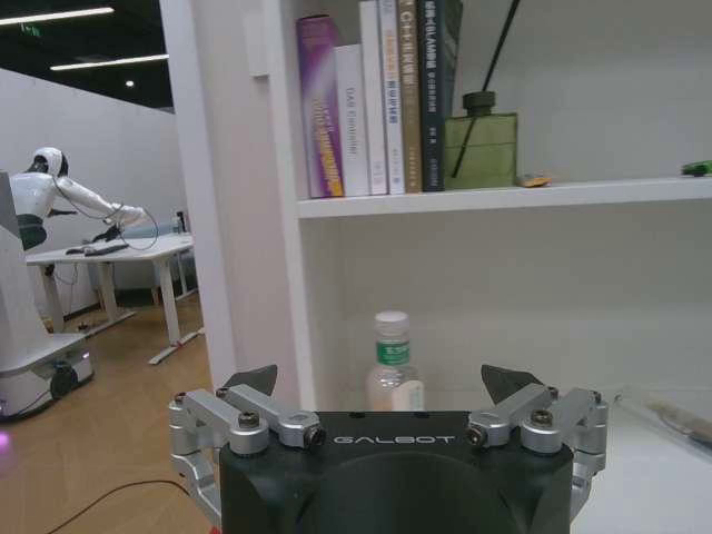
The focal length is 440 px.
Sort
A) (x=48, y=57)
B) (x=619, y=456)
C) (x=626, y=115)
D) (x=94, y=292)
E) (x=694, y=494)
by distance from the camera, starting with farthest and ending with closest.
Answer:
1. (x=48, y=57)
2. (x=94, y=292)
3. (x=626, y=115)
4. (x=619, y=456)
5. (x=694, y=494)

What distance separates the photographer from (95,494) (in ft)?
5.538

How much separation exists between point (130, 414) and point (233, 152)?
6.766ft

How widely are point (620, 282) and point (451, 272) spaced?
26.2 centimetres

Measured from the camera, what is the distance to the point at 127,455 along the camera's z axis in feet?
6.297

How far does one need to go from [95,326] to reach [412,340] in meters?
3.760

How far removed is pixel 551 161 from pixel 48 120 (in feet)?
14.671

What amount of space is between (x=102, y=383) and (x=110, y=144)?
2.815 meters

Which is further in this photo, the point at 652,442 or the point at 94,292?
the point at 94,292

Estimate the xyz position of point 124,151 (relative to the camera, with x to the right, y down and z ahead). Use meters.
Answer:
(-2.456, -1.269, 4.580)

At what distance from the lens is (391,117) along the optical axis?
499mm

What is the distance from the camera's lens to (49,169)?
260.0 cm

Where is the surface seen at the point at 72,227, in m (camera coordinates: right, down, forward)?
(-2.533, -0.398, 3.869)

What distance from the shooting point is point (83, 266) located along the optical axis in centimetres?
399.6

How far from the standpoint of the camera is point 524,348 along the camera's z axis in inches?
28.49

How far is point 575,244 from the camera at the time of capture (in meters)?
0.677

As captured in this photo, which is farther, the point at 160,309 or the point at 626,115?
the point at 160,309

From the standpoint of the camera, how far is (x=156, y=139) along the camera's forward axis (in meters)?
5.054

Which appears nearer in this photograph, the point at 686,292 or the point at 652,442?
the point at 652,442

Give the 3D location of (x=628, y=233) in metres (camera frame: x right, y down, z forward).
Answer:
(0.414, -0.060, 0.663)

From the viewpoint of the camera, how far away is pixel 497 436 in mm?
129

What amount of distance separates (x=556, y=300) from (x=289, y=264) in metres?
0.450

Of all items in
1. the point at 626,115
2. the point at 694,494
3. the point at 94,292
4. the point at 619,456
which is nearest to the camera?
the point at 694,494
